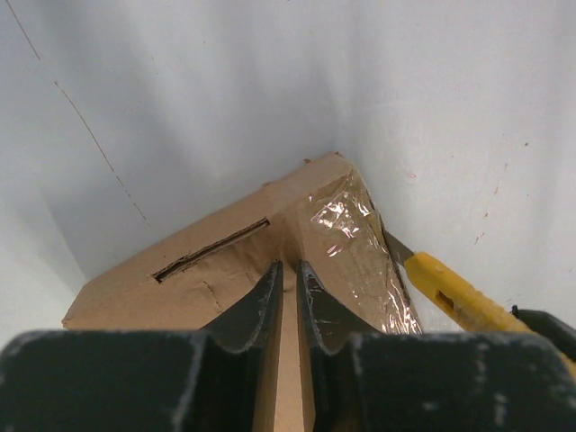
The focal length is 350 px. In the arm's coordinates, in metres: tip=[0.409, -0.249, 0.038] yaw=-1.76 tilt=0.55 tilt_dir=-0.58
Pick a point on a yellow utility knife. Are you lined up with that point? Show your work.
Yellow utility knife: pixel (474, 312)
Where the gripper would land: (284, 256)
Offset right in the picture ≈ 0.055 m
Offset up in the picture ≈ -0.003 m
Picture right, in the arm's axes = (cos(yaw), sin(yaw)) = (cos(-1.76), sin(-1.76)) = (-0.188, -0.982)
Picture up, in the arm's axes = (-sin(yaw), cos(yaw)) = (0.982, -0.188)
Move = offset right × picture right + offset up × picture up = 0.055 × (-0.188, -0.982) + (-0.003) × (0.982, -0.188) = (-0.013, -0.053) m
Goal = tip + move = (0.409, -0.249) + (-0.013, -0.053) = (0.396, -0.302) m
Distance to move = √((-0.013)² + (-0.053)²) = 0.055 m
Lined up (within 0.02 m)? 0.055 ≥ 0.02, so no
